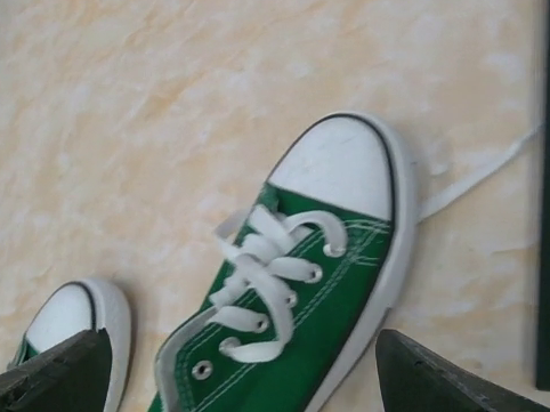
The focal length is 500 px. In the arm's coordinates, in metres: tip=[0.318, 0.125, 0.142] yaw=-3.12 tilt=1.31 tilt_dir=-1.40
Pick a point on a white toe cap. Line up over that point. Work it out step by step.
White toe cap: pixel (334, 166)
Spot straight below the gripper: (366, 397)
Error right in the picture ≈ 0.009 m, ignoring height (the point only appears left of the landing spot because of the viewpoint)
Error up in the picture ≈ 0.107 m
Picture right, in the arm's axes = (cos(yaw), sin(yaw)) = (cos(-3.12), sin(-3.12)) = (-1.000, -0.022)
Picture up, in the arm's axes = (-sin(yaw), cos(yaw)) = (0.022, -1.000)
Move = error right × picture right + error up × picture up = 0.009 × (-1.000, -0.022) + 0.107 × (0.022, -1.000) = (-0.007, -0.107) m
Goal = tip + move = (0.318, 0.125) + (-0.007, -0.107) = (0.311, 0.018) m
Distance to move = √((-0.007)² + (-0.107)²) = 0.107 m
Lined up already (within 0.02 m)? 0.107 ≥ 0.02, so no
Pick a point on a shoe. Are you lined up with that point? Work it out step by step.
Shoe: pixel (86, 305)
Spot straight below the gripper: (366, 397)
Error right in the picture ≈ -0.165 m
Error up in the picture ≈ 0.065 m
Picture right, in the arm's axes = (cos(yaw), sin(yaw)) = (cos(-3.12), sin(-3.12)) = (-1.000, -0.022)
Picture up, in the arm's axes = (-sin(yaw), cos(yaw)) = (0.022, -1.000)
Move = error right × picture right + error up × picture up = -0.165 × (-1.000, -0.022) + 0.065 × (0.022, -1.000) = (0.166, -0.061) m
Goal = tip + move = (0.318, 0.125) + (0.166, -0.061) = (0.484, 0.064) m
Distance to move = √(0.166² + (-0.061)²) = 0.177 m
Lined up (within 0.02 m)? 0.177 ≥ 0.02, so no
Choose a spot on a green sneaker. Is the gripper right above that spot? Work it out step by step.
Green sneaker: pixel (253, 364)
Spot straight below the gripper: (366, 397)
Error right in the picture ≈ -0.039 m
Error up in the picture ≈ 0.012 m
Picture right, in the arm's axes = (cos(yaw), sin(yaw)) = (cos(-3.12), sin(-3.12)) = (-1.000, -0.022)
Picture up, in the arm's axes = (-sin(yaw), cos(yaw)) = (0.022, -1.000)
Move = error right × picture right + error up × picture up = -0.039 × (-1.000, -0.022) + 0.012 × (0.022, -1.000) = (0.039, -0.011) m
Goal = tip + move = (0.318, 0.125) + (0.039, -0.011) = (0.357, 0.114) m
Distance to move = √(0.039² + (-0.011)²) = 0.041 m
Lined up (within 0.02 m)? 0.041 ≥ 0.02, so no
